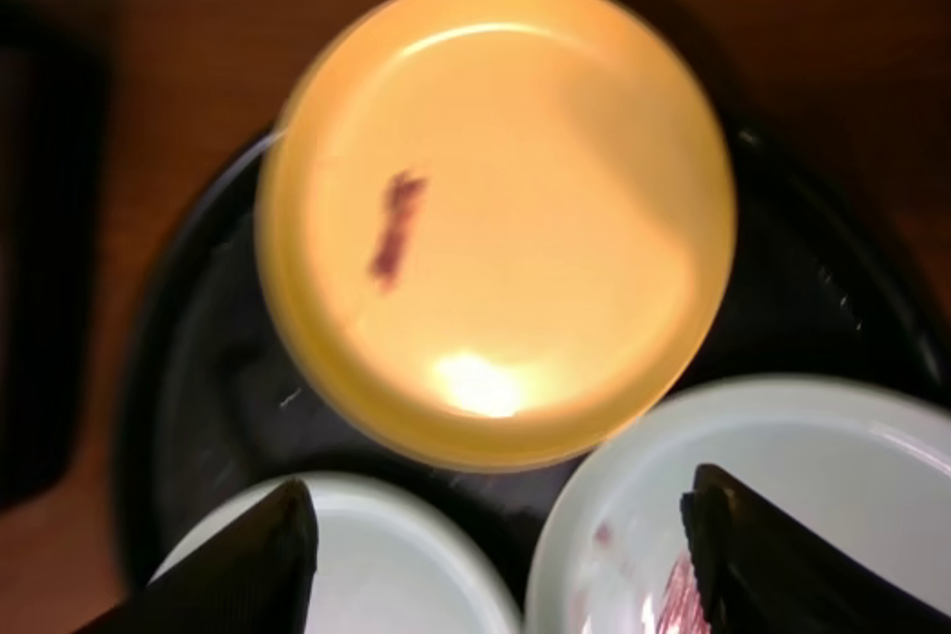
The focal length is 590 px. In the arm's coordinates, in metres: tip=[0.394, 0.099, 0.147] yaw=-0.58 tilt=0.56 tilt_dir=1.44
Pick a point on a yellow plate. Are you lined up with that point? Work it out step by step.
Yellow plate: at (497, 220)
Spot straight below the gripper: (580, 421)
Gap right in the picture ≈ -0.033 m
Gap up in the picture ≈ 0.079 m
Picture right, in the arm's axes = (cos(yaw), sin(yaw)) = (cos(-0.58), sin(-0.58)) = (0.836, -0.548)
Picture up, in the arm's axes = (-sin(yaw), cos(yaw)) = (0.548, 0.836)
Move = gap right * picture right + gap up * picture up = -0.033 * (0.836, -0.548) + 0.079 * (0.548, 0.836) = (0.016, 0.084) m
Goal = tip + move = (0.394, 0.099) + (0.016, 0.084) = (0.410, 0.183) m
Length of the move = sqrt(0.016^2 + 0.084^2) = 0.086 m
Lined up (within 0.02 m)? 0.086 >= 0.02, so no
